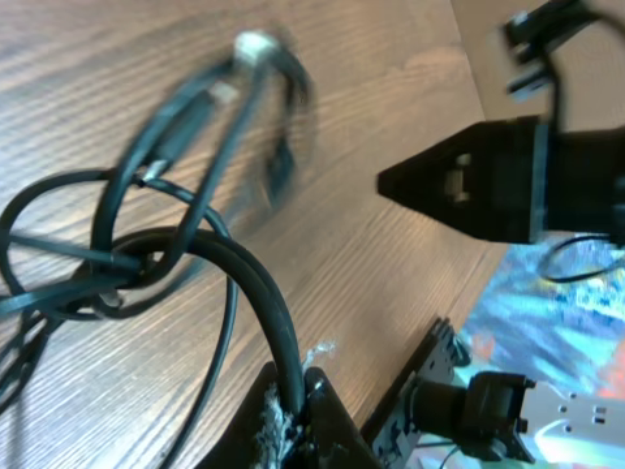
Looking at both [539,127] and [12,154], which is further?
[12,154]

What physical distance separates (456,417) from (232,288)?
0.924ft

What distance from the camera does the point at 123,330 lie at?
0.320 meters

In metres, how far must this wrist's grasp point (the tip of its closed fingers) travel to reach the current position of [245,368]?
0.323

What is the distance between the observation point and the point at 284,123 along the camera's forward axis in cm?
46.5

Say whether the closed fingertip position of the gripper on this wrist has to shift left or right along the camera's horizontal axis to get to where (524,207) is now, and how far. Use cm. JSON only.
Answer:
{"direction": "right", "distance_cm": 11.1}

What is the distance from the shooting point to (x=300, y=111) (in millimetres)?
484

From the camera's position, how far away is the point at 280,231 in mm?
446

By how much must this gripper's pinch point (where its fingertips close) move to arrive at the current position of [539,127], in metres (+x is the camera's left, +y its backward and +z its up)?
(-0.116, -0.115, 0.087)

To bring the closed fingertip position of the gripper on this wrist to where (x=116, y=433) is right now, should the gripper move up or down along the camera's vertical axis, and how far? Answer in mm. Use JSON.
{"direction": "down", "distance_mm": 115}

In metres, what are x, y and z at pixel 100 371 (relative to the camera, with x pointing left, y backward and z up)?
(0.157, -0.306, -0.102)

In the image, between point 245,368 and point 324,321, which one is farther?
point 324,321

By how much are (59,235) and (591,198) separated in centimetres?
33.0

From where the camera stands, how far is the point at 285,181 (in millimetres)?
457

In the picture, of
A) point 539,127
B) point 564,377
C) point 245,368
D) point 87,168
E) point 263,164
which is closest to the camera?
point 539,127

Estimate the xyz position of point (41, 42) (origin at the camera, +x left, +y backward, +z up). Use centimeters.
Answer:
(19.7, -29.7, 13.9)

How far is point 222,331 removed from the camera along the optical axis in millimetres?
383

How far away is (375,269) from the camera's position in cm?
55.9

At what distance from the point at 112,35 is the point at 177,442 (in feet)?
1.103

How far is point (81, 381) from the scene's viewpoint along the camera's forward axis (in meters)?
0.296

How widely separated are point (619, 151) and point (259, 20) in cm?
37.2

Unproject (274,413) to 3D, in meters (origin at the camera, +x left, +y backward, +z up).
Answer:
(0.006, -0.070, -0.030)

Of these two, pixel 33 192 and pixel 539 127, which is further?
pixel 33 192

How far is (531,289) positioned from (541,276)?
0.149 ft

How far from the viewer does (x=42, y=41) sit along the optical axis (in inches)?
11.71

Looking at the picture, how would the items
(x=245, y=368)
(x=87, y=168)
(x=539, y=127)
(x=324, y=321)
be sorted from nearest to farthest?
(x=539, y=127) < (x=87, y=168) < (x=245, y=368) < (x=324, y=321)

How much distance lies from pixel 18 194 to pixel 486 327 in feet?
3.711
